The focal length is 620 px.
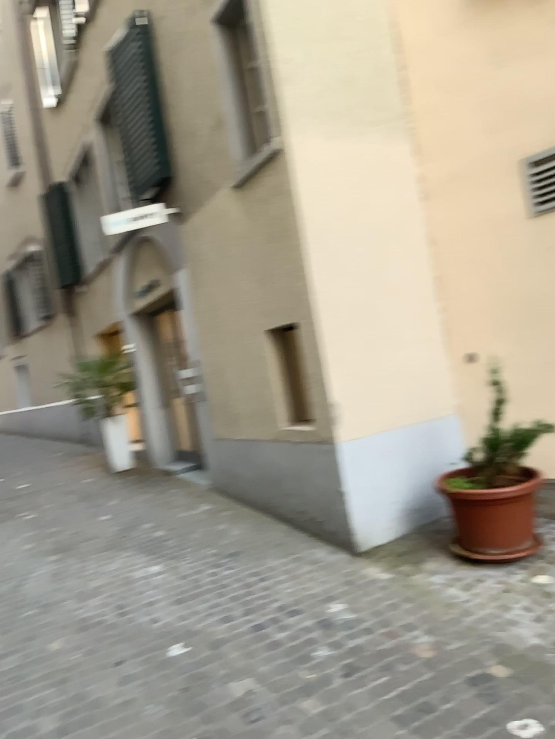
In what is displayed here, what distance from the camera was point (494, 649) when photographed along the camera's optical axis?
8.79 feet

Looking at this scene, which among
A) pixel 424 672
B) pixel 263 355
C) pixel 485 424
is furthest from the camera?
pixel 263 355

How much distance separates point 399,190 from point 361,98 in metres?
0.68

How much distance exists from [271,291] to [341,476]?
1.38 meters

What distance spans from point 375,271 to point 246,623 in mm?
2401

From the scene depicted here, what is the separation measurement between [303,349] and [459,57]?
2.17 meters

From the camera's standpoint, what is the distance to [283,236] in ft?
13.6

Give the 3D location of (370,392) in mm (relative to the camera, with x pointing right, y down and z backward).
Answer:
(609, 168, -4145)

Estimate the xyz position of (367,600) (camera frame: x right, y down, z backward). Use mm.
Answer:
(465, 1226, -3268)

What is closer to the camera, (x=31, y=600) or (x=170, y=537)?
(x=31, y=600)

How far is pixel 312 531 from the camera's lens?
443 centimetres

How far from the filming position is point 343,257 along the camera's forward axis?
4145mm

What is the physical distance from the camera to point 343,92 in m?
4.26

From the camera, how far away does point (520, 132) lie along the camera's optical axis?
150 inches

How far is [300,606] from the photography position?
130 inches

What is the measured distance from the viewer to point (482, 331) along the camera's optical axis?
4.20m

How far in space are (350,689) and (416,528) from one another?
1817 mm

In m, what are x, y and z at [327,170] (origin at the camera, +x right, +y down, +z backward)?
(0.32, -1.31, -4.14)

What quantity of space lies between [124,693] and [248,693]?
57 cm

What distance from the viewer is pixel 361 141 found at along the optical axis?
14.1 feet

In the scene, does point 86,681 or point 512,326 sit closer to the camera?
point 86,681

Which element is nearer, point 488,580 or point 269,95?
point 488,580

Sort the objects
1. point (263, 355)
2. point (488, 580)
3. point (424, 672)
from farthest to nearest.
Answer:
point (263, 355)
point (488, 580)
point (424, 672)
